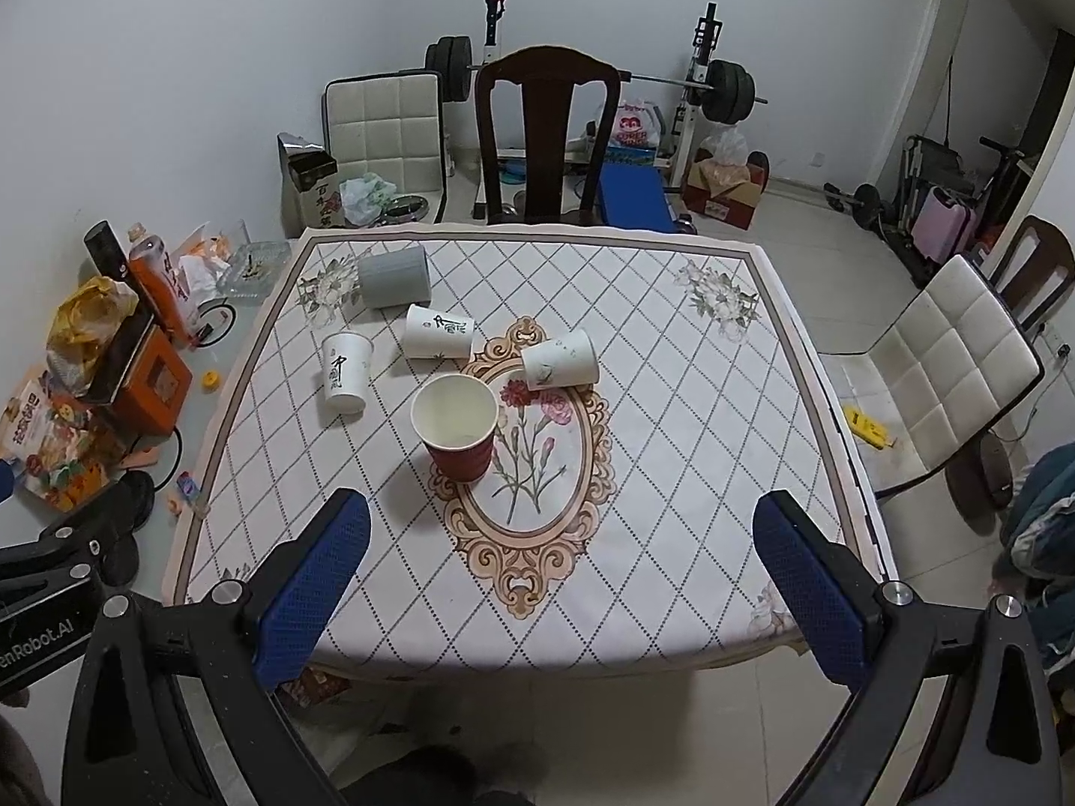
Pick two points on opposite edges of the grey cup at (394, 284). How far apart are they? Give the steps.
Real size ≈ 8.4 cm
Opposite edges: (391, 251), (397, 307)
Size in pixels = √((397 - 391)² + (307 - 251)²) = 56 px
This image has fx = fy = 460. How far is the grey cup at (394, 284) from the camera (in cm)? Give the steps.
Distance = focal length · real size / size in pixels = 460 · 8.4 / 56 = 69.0 cm
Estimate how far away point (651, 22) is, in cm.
188.9
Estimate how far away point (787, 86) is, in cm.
213.7
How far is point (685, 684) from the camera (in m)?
0.953
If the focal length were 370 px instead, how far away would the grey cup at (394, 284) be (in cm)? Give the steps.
Distance = focal length · real size / size in pixels = 370 · 8.4 / 56 = 55.5 cm
